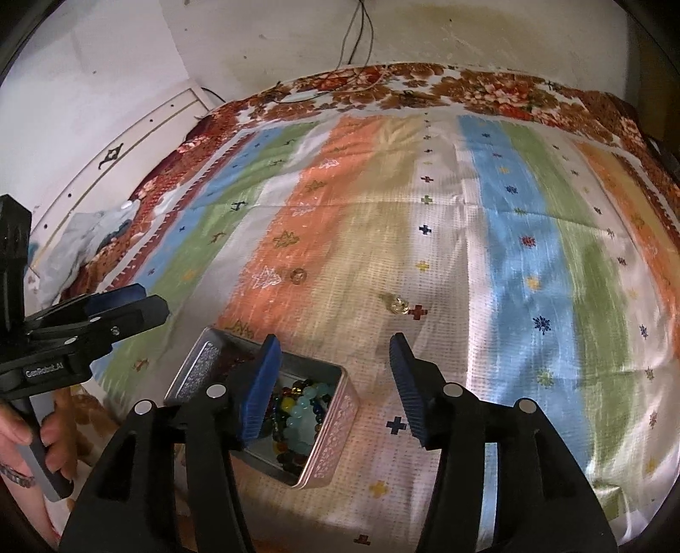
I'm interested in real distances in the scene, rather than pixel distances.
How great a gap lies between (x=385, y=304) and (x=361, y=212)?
0.153m

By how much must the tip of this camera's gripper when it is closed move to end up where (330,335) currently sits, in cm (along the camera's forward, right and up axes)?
(12.9, -0.9, -2.1)

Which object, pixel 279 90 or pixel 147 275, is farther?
pixel 279 90

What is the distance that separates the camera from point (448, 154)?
1.345ft

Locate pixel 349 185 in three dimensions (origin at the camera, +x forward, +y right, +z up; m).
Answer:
(0.412, 0.017, 0.153)

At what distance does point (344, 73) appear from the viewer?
31.30 inches

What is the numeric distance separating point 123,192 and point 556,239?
4.022ft

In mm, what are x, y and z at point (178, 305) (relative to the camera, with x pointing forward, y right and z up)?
(324, -231, -39)

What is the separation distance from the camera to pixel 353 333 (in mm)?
255

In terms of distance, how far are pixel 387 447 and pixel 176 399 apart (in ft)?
0.601

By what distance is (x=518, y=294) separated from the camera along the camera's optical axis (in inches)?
9.30

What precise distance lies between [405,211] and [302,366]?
0.805ft

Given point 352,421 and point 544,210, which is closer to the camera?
point 352,421

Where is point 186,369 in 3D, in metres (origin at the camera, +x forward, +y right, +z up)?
(0.193, -0.135, -0.081)

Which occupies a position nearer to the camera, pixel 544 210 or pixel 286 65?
pixel 544 210

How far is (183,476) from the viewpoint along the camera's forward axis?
173 mm

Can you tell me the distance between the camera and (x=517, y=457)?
45 millimetres

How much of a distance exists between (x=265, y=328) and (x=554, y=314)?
32.4 centimetres

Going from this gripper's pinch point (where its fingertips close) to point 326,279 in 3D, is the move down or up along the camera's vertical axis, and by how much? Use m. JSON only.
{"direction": "up", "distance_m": 0.036}

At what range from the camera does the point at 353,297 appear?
11.06 inches

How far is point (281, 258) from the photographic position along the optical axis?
1.130 feet

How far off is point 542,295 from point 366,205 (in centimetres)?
26.7

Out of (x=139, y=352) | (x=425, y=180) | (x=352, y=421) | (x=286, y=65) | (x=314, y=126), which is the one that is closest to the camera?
(x=352, y=421)

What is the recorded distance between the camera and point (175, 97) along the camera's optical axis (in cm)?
83.2

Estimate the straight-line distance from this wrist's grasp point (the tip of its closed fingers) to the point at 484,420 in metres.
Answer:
0.081

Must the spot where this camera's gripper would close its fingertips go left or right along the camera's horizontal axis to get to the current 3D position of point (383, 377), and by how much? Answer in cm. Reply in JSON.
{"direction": "right", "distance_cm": 3.9}

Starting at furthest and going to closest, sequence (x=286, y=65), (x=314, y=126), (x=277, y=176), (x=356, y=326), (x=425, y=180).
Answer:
1. (x=286, y=65)
2. (x=314, y=126)
3. (x=277, y=176)
4. (x=425, y=180)
5. (x=356, y=326)
